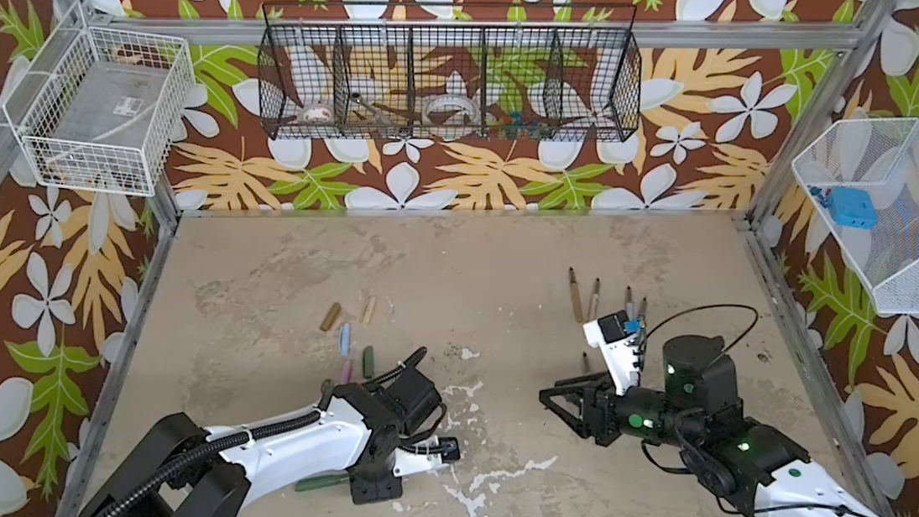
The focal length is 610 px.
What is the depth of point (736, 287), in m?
1.14
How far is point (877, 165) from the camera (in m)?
0.94
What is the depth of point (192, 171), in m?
1.19
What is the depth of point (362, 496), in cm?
78.4
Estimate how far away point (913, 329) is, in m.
0.86
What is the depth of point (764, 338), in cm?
105.0
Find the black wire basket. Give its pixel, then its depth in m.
(450, 72), 1.008 m
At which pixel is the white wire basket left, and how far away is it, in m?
(107, 108), 0.873 m
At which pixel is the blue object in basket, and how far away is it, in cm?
(849, 206), 87.1 cm
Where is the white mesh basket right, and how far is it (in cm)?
(918, 211), 84.8 cm
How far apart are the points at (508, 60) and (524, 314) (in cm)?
42.3
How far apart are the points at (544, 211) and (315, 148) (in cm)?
47.6
